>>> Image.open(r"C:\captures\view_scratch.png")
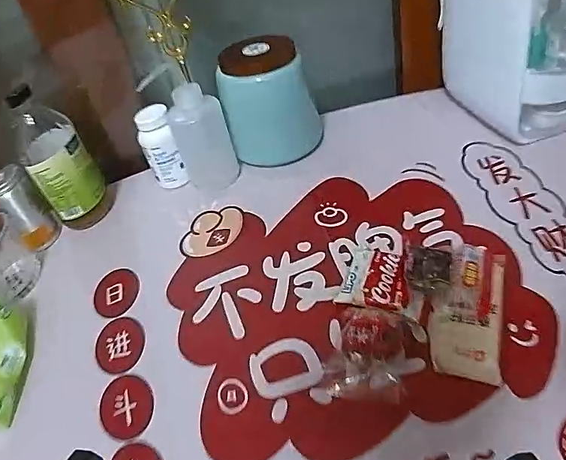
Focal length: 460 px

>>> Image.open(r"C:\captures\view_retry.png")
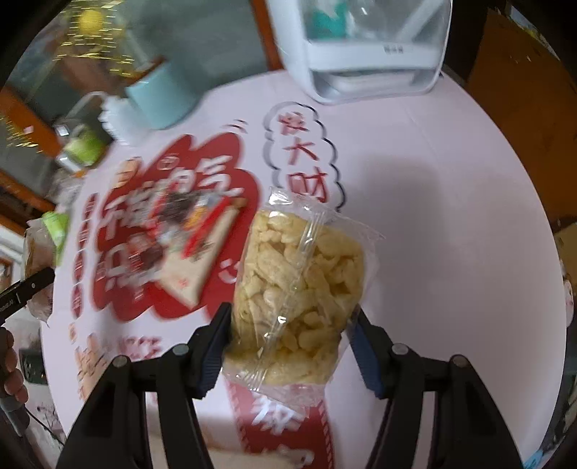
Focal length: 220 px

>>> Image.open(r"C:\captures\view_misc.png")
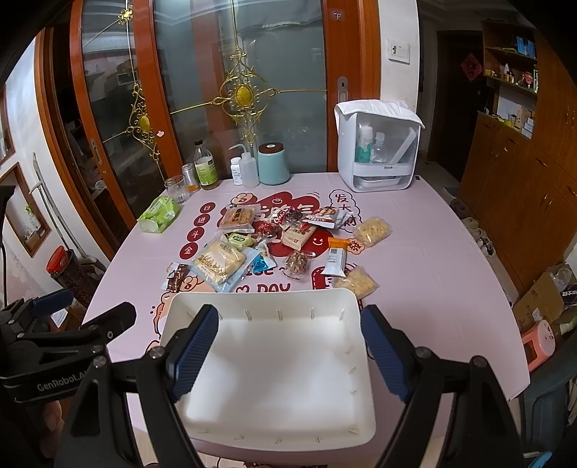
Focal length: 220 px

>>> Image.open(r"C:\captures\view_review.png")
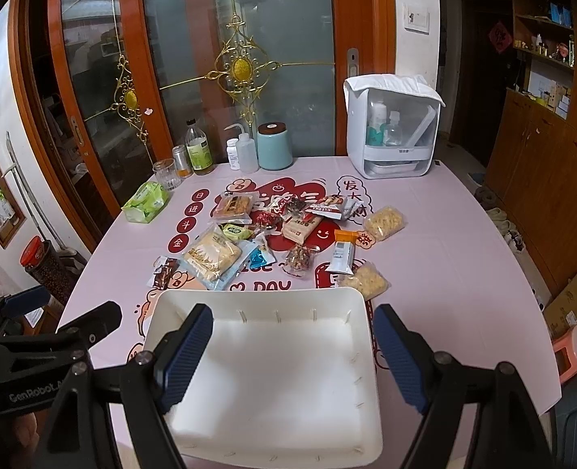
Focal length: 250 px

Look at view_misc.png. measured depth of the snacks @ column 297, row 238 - 547 mm
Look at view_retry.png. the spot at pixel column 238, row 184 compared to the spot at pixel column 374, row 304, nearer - the spot at pixel column 374, row 304
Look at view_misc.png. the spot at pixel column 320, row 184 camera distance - 761 mm
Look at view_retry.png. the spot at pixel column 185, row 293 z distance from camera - 210 mm
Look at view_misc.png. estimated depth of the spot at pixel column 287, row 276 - 482 mm
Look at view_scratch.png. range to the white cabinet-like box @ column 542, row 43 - 446 mm
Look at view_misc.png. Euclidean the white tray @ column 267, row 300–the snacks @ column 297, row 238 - 223 mm
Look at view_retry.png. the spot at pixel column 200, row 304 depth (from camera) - 217 mm
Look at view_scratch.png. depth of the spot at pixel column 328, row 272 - 431 mm
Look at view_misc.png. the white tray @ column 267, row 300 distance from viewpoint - 365 mm
